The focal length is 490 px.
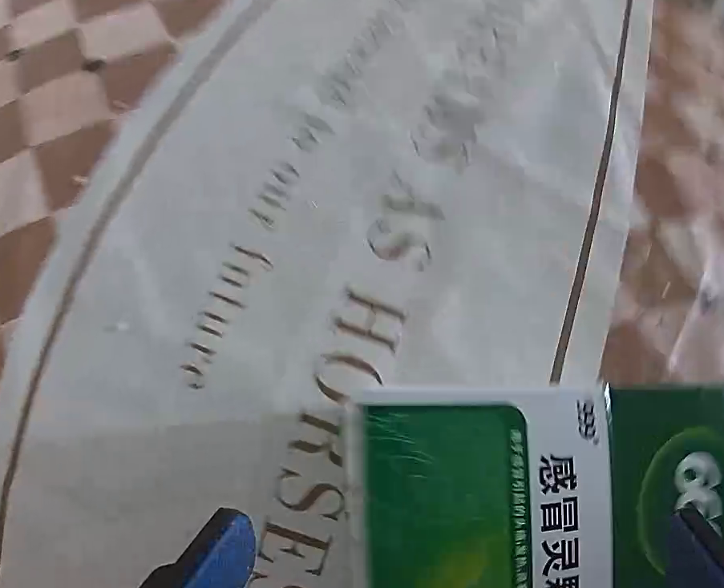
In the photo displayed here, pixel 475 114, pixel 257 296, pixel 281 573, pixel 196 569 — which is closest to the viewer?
pixel 196 569

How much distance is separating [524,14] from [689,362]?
0.824 ft

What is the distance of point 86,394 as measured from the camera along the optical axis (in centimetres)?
18.6

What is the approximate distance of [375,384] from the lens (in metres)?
0.197

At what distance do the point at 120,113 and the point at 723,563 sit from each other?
30.2 cm

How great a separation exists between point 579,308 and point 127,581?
24.0 cm

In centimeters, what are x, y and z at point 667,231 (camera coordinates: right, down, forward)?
(17.1, -4.1, 24.1)

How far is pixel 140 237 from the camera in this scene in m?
0.213

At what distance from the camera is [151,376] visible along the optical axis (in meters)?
0.191

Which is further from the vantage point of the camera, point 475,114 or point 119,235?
point 475,114

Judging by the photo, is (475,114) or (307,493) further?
(475,114)

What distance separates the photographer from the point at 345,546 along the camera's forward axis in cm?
17.5

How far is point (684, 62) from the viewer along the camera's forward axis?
0.974 feet

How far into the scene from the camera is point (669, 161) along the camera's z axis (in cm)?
26.0

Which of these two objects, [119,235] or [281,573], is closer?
[281,573]

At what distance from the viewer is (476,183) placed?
0.775 ft

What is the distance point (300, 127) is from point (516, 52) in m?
0.145

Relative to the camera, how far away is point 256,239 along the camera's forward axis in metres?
0.217

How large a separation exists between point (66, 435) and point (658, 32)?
46.8 centimetres

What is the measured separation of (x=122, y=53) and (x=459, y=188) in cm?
21.7

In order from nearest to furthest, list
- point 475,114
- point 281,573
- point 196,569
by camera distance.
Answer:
1. point 196,569
2. point 281,573
3. point 475,114

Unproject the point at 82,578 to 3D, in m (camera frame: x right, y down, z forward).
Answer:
(-0.127, 0.112, 0.160)

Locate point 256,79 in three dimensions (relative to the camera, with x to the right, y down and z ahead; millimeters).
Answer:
(-60, -117, 246)
